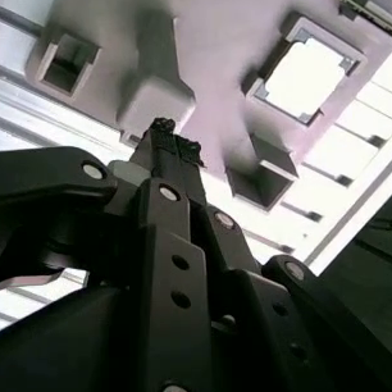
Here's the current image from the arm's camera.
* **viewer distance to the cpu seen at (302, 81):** 35.8 cm.
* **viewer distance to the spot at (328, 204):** 44.2 cm.
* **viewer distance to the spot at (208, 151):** 40.1 cm.
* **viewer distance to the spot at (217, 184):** 42.3 cm.
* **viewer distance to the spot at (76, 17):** 33.7 cm.
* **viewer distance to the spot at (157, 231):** 9.8 cm.
